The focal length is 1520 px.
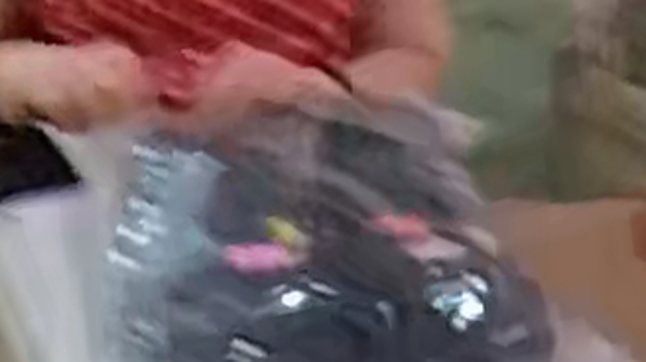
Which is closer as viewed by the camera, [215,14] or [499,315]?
[499,315]

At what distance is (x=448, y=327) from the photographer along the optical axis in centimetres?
82.1

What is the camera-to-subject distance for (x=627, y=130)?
1.379 m

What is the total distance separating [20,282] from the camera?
90.8 cm

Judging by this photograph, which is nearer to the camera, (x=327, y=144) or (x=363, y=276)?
(x=363, y=276)

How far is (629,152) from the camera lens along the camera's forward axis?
138.4 centimetres

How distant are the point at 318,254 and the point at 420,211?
7.1 cm

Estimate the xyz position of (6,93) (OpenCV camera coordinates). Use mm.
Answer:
(-218, -60, 1055)

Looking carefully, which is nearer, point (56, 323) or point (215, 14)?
point (56, 323)

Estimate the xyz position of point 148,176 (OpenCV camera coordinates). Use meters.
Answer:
(-0.102, -0.003, 0.893)

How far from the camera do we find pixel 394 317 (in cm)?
82.4

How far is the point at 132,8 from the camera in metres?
1.122

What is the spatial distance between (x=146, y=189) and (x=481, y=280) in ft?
0.669

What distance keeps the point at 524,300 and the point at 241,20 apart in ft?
1.304

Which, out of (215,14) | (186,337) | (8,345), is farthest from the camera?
(215,14)

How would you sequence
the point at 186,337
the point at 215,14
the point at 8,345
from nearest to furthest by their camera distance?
the point at 186,337 → the point at 8,345 → the point at 215,14

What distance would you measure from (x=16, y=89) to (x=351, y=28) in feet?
0.931

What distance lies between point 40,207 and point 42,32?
0.219m

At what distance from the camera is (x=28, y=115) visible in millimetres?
1010

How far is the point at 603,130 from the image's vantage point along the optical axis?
139.7 centimetres

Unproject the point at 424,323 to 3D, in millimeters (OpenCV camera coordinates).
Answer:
(55, 77, 822)

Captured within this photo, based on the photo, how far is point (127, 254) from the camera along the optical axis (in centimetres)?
88.1

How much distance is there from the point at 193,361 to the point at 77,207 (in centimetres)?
20.5
